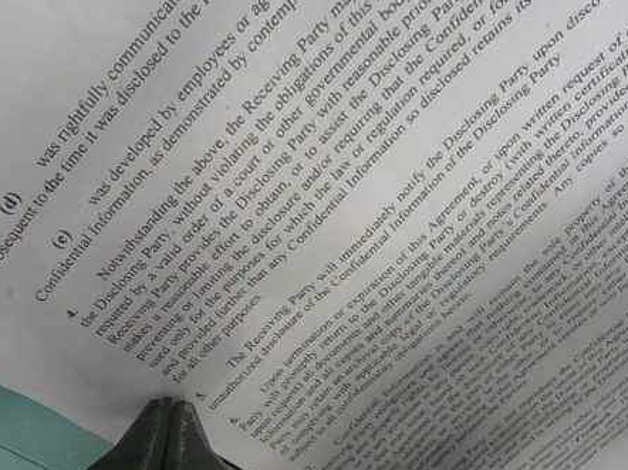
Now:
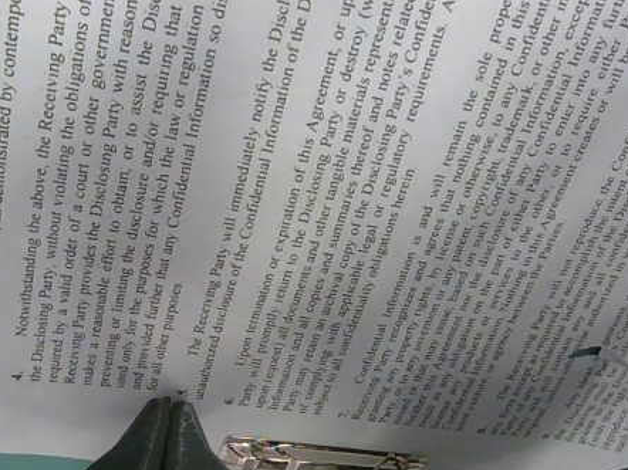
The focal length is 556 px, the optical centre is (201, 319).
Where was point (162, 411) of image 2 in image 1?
on the gripper
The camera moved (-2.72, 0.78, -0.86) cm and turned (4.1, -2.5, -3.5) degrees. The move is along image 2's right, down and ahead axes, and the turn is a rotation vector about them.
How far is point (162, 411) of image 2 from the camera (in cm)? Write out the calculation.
Same point in image 1: it moves with the camera, so can't triangulate
Depth ≈ 13.3 cm
